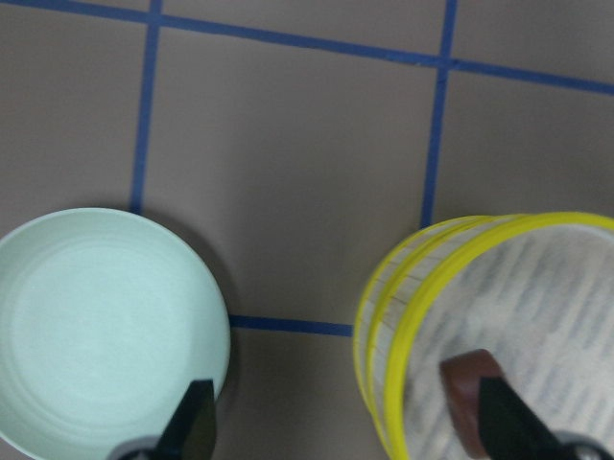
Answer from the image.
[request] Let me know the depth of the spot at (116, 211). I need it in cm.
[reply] Roughly 34.4 cm.
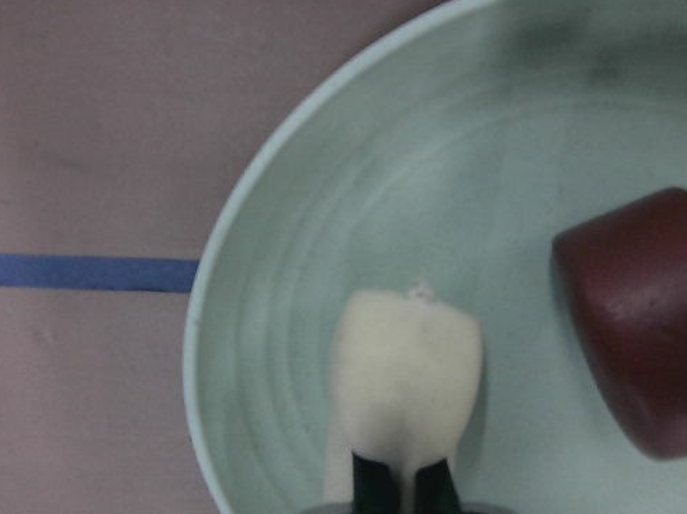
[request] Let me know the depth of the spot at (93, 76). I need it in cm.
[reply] Roughly 16.1 cm.
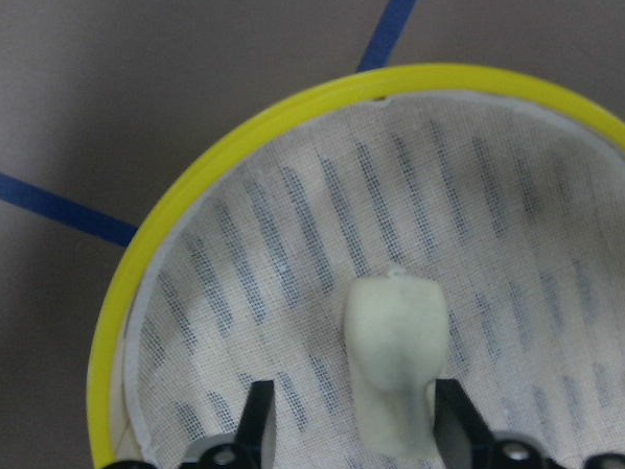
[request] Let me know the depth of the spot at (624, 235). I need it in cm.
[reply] Roughly 18.1 cm.
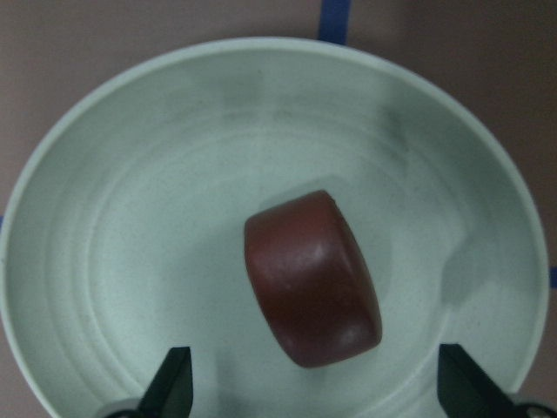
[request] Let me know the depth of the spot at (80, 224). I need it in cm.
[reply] Roughly 15.3 cm.
